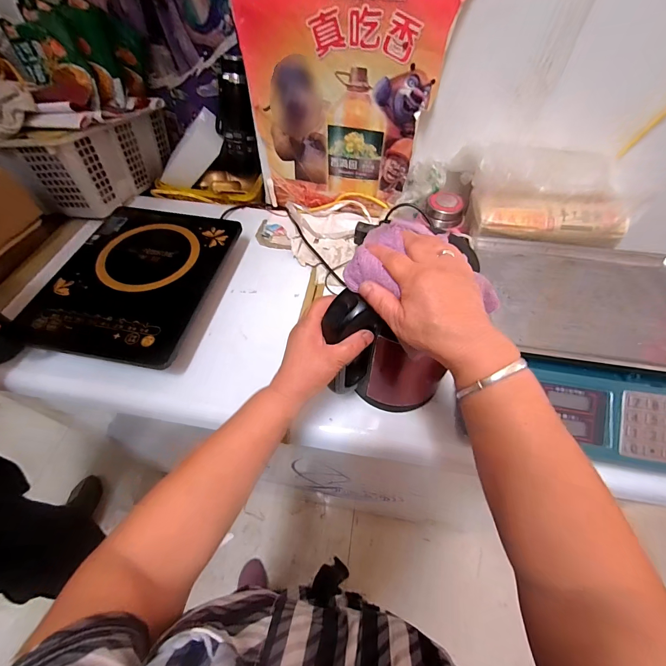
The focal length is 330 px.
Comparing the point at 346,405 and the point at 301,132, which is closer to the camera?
the point at 346,405

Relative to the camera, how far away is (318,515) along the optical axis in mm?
1207

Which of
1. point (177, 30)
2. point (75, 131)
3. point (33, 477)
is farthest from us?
point (33, 477)

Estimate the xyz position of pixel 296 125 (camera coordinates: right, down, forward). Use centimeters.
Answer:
(-7.3, -42.0, 65.9)

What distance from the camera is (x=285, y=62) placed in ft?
1.875

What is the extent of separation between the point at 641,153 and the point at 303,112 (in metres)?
0.842

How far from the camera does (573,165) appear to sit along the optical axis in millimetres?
584

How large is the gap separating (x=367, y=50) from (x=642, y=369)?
63.6 centimetres

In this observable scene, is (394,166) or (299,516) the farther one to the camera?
(299,516)

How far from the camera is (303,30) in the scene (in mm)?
529

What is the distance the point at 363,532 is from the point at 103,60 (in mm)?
1479

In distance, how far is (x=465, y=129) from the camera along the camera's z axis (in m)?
0.632

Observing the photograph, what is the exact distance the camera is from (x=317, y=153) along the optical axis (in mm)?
704

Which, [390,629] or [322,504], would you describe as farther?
[322,504]

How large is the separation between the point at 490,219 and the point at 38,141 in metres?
0.896

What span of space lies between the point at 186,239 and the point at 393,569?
1135 millimetres

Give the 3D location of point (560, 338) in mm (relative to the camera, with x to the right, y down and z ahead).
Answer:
(321, 8, 461)

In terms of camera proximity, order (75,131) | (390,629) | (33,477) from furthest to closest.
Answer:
1. (33,477)
2. (75,131)
3. (390,629)

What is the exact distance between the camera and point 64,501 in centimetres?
121.5

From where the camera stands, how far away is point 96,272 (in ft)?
1.919

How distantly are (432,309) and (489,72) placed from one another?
0.551m

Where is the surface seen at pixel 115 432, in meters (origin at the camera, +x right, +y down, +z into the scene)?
(-0.886, 0.406, 1.323)

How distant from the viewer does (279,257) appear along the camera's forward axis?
0.709 meters
